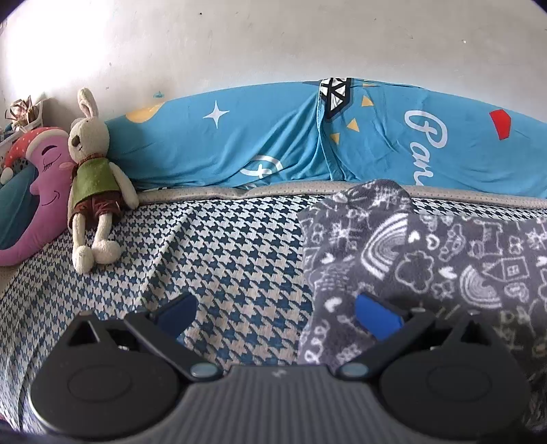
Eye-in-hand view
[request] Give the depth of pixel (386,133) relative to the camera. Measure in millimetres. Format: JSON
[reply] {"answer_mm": 345}
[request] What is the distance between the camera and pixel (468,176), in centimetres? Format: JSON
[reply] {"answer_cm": 33.7}
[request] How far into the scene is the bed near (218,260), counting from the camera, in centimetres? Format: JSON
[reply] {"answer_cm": 31.1}
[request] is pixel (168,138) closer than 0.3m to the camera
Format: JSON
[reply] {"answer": false}
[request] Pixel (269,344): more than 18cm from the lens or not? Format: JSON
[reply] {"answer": true}
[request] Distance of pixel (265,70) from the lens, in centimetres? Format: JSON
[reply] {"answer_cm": 39.5}
